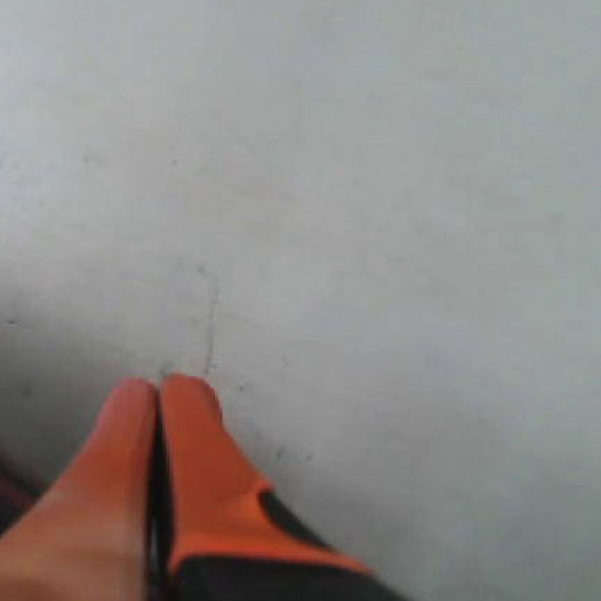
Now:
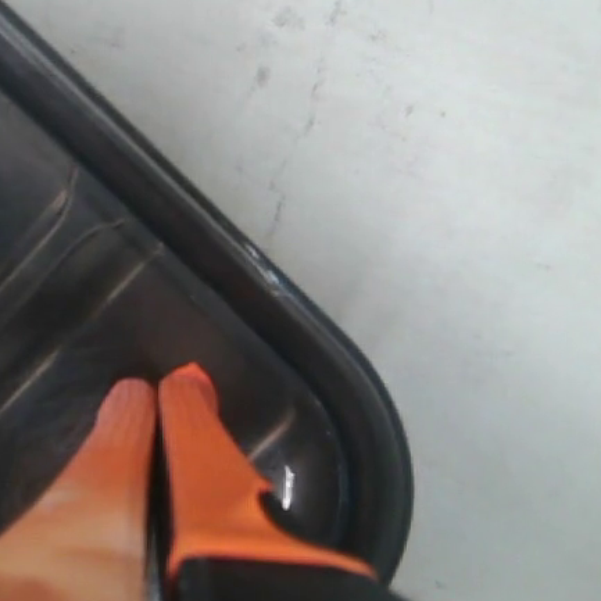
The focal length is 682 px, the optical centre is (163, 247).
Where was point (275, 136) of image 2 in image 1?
hidden
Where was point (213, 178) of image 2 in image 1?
hidden
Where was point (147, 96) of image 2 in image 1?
[57, 439]
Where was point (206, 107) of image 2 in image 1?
hidden
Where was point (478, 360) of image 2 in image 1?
out of view
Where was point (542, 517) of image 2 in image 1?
out of view
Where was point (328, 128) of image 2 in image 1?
hidden
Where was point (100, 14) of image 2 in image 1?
[15, 370]
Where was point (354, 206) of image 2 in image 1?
hidden
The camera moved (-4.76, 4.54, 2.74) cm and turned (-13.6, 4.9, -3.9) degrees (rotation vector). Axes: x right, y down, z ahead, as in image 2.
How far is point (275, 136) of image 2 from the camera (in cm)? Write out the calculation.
Same point in image 1: hidden, so can't triangulate
Depth by eye ~ 17.9 cm
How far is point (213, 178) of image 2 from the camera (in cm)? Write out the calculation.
Same point in image 1: hidden, so can't triangulate
Depth by eye ~ 18.3 cm
